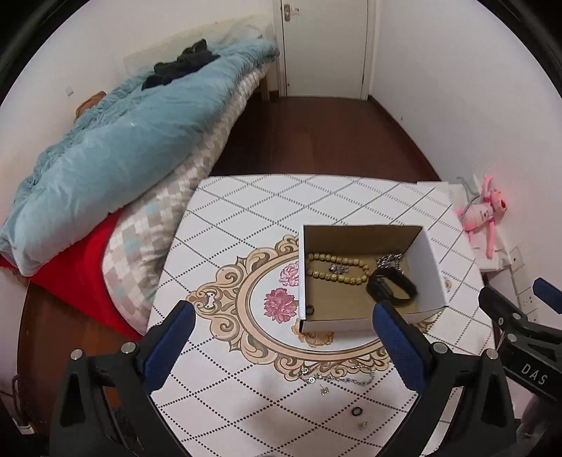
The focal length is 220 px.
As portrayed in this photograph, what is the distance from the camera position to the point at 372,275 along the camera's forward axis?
0.27 meters

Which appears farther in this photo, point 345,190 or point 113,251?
point 345,190

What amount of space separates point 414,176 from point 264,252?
120.1cm

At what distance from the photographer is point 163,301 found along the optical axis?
27.9 cm

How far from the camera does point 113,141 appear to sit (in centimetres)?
29.7

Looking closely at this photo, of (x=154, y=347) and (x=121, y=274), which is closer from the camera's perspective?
(x=154, y=347)

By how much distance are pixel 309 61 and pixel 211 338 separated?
222.9 cm

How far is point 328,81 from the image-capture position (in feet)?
5.52

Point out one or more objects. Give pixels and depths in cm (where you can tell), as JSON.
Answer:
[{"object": "black wristband", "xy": [392, 287]}, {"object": "small black ring", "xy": [357, 412]}, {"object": "white door", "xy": [323, 46]}, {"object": "small dark ring", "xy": [310, 310]}, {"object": "thin silver chain", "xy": [337, 380]}, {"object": "open white cardboard box", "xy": [430, 267], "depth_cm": 23.0}]

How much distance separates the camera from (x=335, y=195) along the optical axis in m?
0.39

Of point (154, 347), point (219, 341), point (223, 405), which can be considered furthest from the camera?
point (219, 341)

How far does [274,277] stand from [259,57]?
4.777 feet

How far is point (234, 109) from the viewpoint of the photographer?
72.0 centimetres

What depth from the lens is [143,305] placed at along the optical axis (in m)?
0.30

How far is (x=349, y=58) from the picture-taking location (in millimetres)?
1443

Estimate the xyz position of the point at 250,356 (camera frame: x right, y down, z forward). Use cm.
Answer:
(-3.9, 14.5, 23.7)

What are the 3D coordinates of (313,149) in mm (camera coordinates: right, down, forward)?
(187, -550, 1242)

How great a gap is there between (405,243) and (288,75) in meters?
2.10
